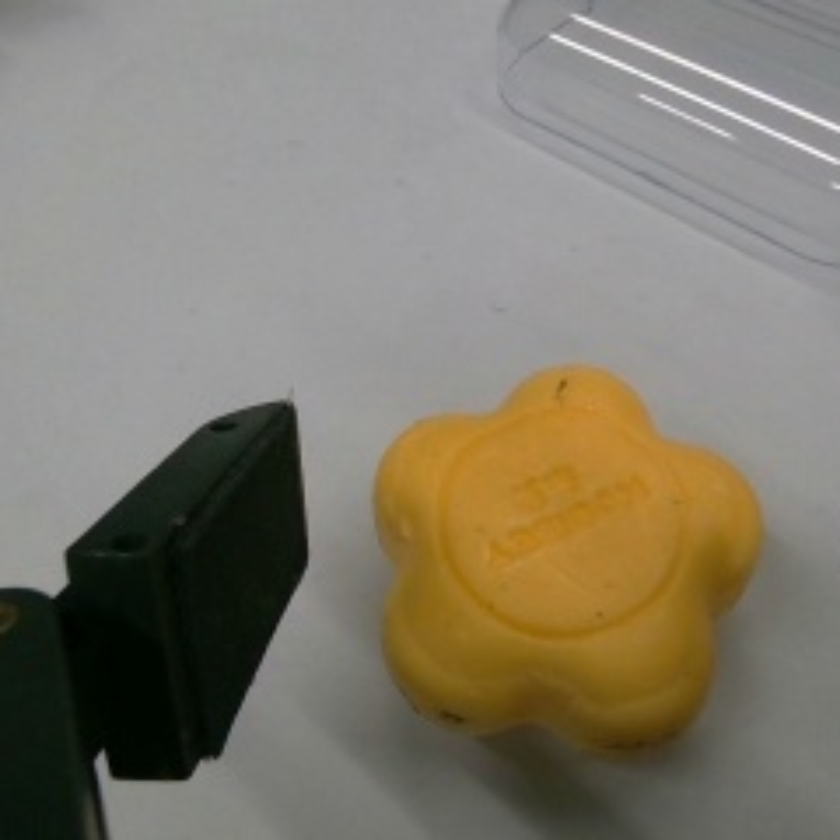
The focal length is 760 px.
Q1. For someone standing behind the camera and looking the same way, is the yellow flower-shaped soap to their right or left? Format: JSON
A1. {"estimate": "right"}

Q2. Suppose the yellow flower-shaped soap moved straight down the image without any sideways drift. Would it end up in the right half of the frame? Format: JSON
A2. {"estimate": "yes"}

